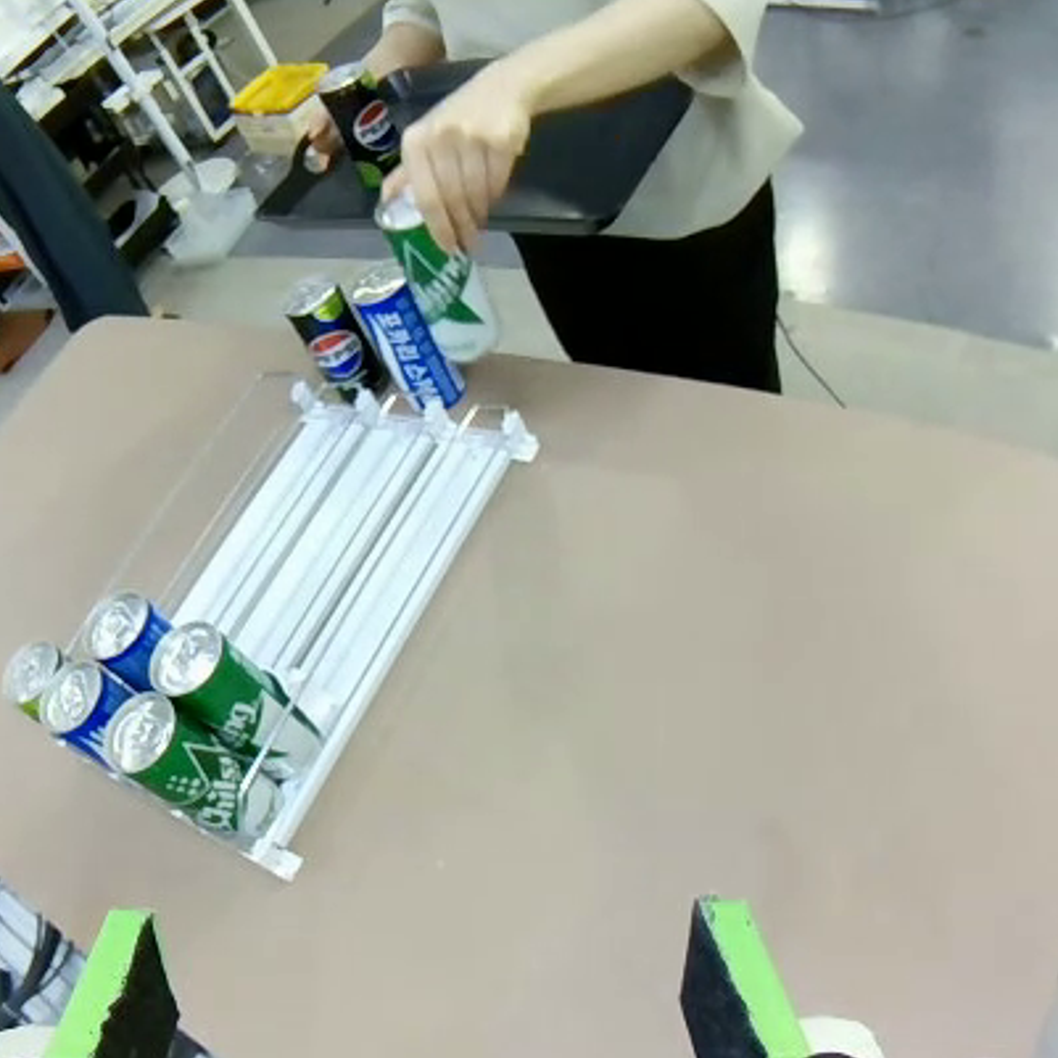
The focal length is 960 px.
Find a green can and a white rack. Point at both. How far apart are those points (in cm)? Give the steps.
Green can: pixel (238, 697), depth ≈ 57.5 cm
White rack: pixel (320, 565), depth ≈ 75.5 cm
Difference across the image ≈ 9.4 cm
Depth difference = 75.5 − 57.5 = 18.0 cm
Distance = √(difference across the image² + depth difference²) = √(9.4² + 18.0²) = 20.3 cm
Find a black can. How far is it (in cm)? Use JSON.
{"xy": [320, 310], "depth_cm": 76.2}
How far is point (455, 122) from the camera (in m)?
0.557
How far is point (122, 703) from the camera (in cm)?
59.2
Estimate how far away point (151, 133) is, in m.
3.251
